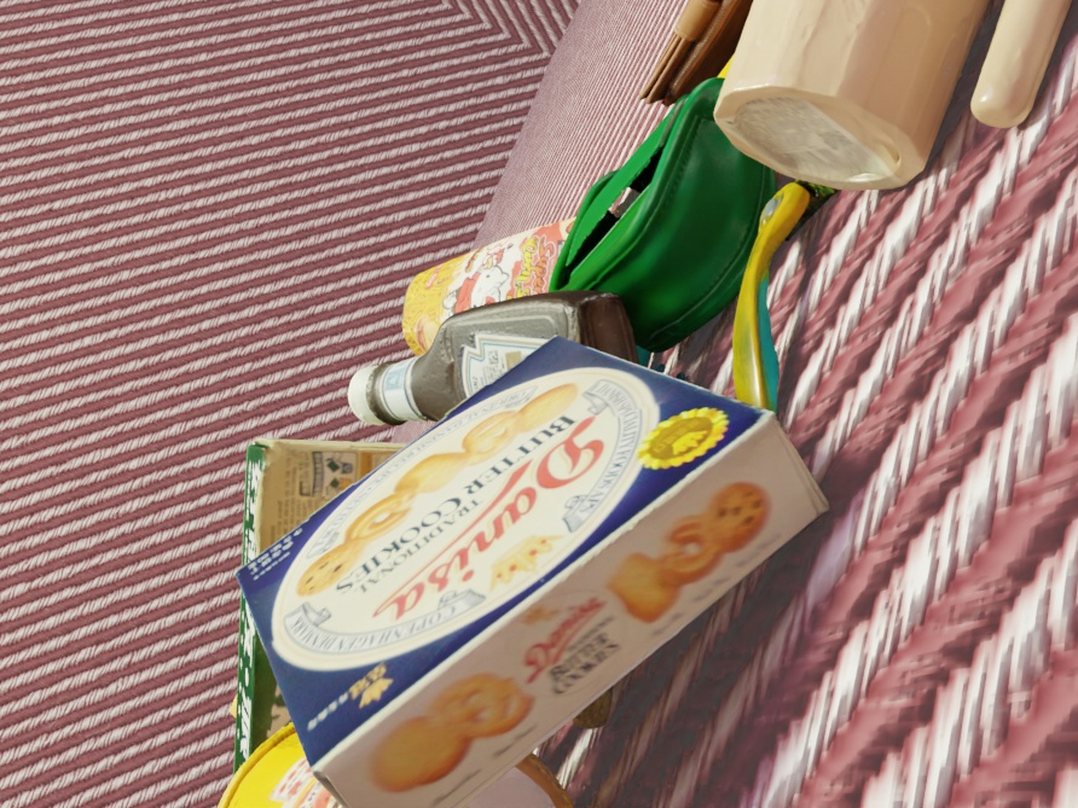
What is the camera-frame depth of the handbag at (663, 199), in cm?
58.0
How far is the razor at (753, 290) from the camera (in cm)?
46.4
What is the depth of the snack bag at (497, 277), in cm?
84.9
